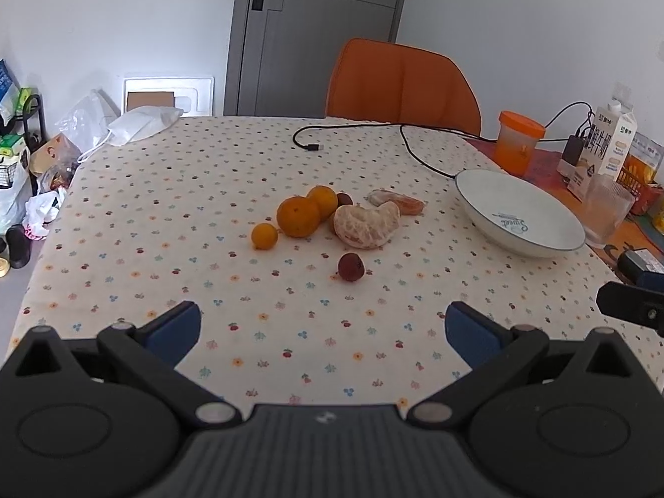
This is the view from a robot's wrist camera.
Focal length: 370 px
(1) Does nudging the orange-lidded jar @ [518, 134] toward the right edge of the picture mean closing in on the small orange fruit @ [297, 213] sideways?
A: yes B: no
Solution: B
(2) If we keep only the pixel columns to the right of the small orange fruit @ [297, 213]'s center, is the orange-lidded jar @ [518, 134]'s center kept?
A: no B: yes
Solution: B
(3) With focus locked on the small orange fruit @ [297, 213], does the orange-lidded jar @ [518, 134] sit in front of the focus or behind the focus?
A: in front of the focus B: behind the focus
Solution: B
